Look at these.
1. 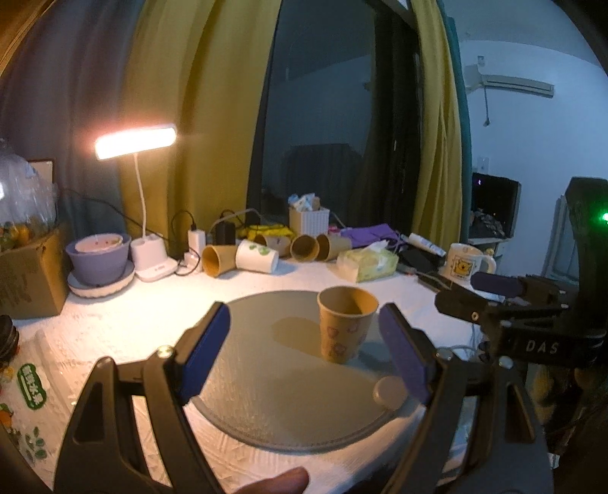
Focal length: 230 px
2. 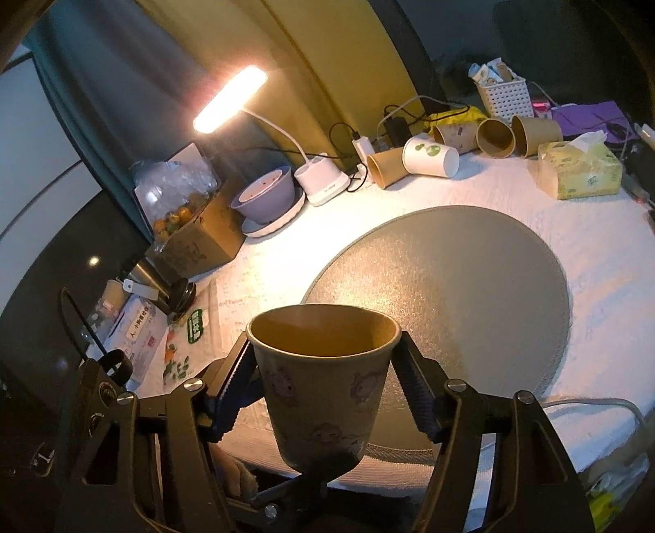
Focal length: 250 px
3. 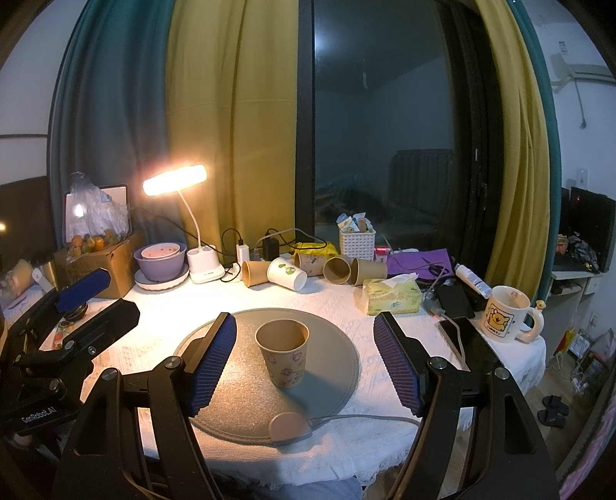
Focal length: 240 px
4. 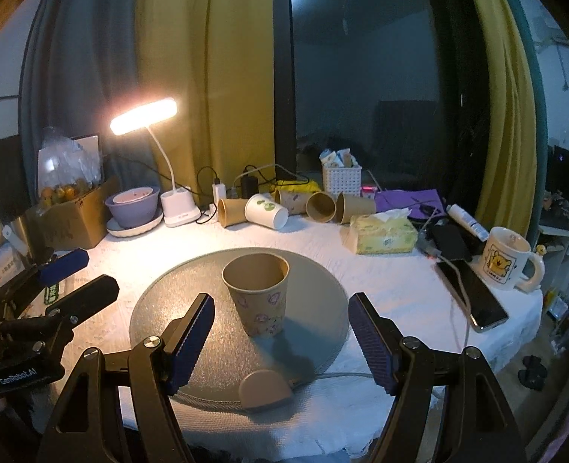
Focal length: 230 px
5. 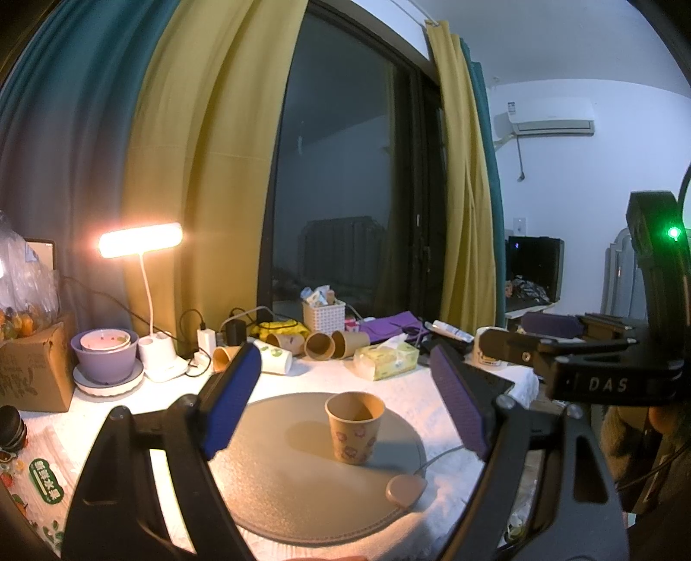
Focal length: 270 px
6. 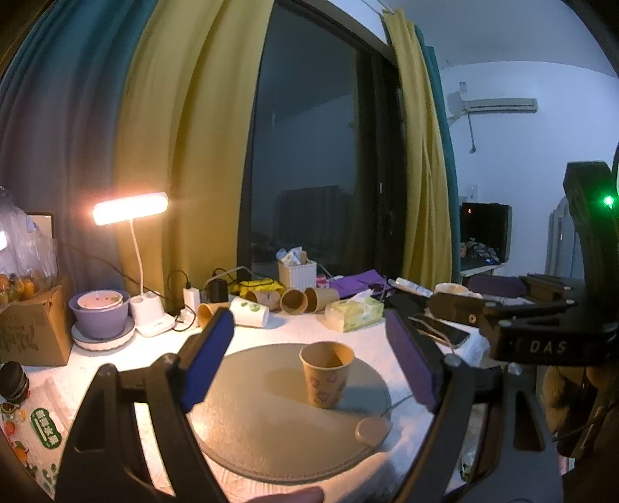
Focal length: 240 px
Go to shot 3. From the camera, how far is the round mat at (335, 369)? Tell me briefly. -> Its depth is about 334 millimetres.
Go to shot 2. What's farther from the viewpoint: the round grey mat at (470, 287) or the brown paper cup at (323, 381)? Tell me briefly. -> The round grey mat sits farther back.
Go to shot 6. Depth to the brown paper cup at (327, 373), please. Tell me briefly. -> The brown paper cup at (327, 373) sits about 260 millimetres away.
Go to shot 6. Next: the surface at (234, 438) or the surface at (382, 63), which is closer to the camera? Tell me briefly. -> The surface at (234, 438), I think.
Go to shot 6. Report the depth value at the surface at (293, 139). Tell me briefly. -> Around 873 millimetres.
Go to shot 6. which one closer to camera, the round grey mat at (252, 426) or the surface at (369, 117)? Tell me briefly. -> That would be the round grey mat at (252, 426).
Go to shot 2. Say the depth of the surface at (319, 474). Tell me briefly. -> Roughly 93 millimetres from the viewpoint.
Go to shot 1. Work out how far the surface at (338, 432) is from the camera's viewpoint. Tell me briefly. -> Around 169 millimetres.
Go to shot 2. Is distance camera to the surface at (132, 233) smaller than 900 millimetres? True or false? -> True
